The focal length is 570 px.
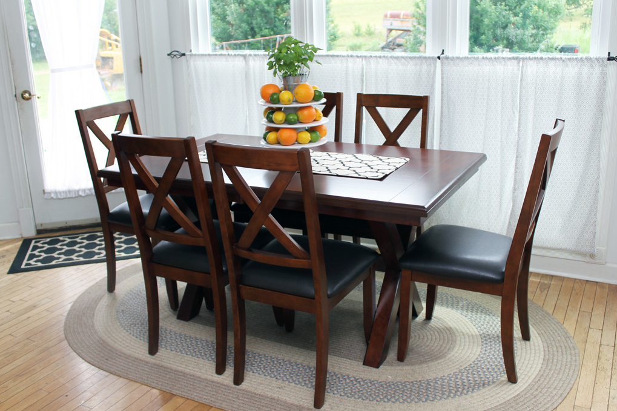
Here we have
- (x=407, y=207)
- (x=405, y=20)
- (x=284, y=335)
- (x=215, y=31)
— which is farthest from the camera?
(x=215, y=31)

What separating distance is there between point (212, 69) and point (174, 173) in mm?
1911

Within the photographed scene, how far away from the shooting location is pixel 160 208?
2.18 m

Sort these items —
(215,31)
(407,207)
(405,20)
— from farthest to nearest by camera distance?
(215,31) → (405,20) → (407,207)

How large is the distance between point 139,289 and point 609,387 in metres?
2.29

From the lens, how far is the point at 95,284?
3208 mm

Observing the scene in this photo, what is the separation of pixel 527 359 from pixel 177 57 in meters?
2.94

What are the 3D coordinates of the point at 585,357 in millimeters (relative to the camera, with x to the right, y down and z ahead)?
(1151, 632, 2330)

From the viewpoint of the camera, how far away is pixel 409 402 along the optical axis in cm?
207

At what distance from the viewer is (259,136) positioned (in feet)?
11.2

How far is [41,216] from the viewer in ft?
13.1

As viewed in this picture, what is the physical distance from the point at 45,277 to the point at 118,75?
4.82ft

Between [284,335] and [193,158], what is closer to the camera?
[193,158]

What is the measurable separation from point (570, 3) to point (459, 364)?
6.24 feet

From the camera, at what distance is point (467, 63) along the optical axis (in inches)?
120

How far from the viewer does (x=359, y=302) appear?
2.86 metres

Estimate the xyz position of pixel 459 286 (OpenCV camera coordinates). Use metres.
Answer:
(0.56, 0.30, 2.11)

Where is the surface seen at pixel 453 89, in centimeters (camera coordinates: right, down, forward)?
(80, -64, 311)

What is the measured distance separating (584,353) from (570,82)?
135cm

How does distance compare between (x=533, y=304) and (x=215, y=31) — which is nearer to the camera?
(x=533, y=304)

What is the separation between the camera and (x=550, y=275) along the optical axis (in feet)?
10.4

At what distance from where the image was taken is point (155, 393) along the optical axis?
2.21 metres

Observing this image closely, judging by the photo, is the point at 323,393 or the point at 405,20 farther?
the point at 405,20
